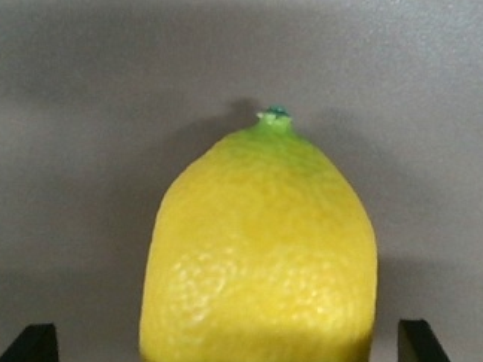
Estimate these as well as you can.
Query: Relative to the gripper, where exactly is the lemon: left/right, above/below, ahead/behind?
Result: I'd say 0.9 cm to the right, 2.7 cm up and 4.3 cm back.
